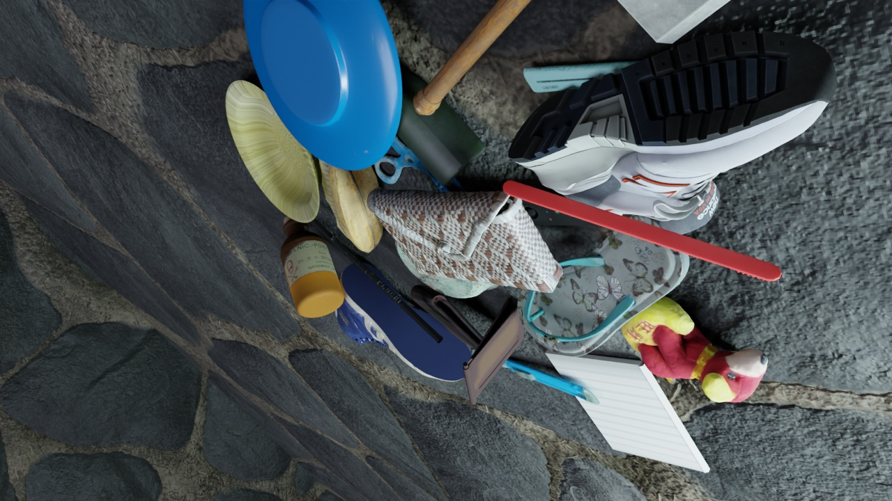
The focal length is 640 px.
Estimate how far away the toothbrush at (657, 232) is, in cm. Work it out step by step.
Edges: (503, 185), (780, 276)
Real size across the view ≈ 21.9 cm
Size in pixels = sqrt((780 - 503)^2 + (276 - 185)^2) = 292 px
Distance = focal length * real size / size in pixels = 640 * 21.9 / 292 = 48.0 cm
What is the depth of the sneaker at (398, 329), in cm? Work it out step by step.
Edges: (340, 276), (467, 361)
Real size across the view ≈ 23.0 cm
Size in pixels = sqrt((467 - 340)^2 + (361 - 276)^2) = 153 px
Distance = focal length * real size / size in pixels = 640 * 23.0 / 153 = 96.2 cm
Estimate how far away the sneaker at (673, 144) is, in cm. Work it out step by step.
Edges: (520, 165), (824, 49)
Real size across the view ≈ 22.8 cm
Size in pixels = sqrt((824 - 520)^2 + (165 - 49)^2) = 325 px
Distance = focal length * real size / size in pixels = 640 * 22.8 / 325 = 44.9 cm
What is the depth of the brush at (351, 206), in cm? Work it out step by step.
Edges: (319, 161), (370, 251)
Real size across the view ≈ 12.5 cm
Size in pixels = sqrt((370 - 319)^2 + (251 - 161)^2) = 103 px
Distance = focal length * real size / size in pixels = 640 * 12.5 / 103 = 77.7 cm
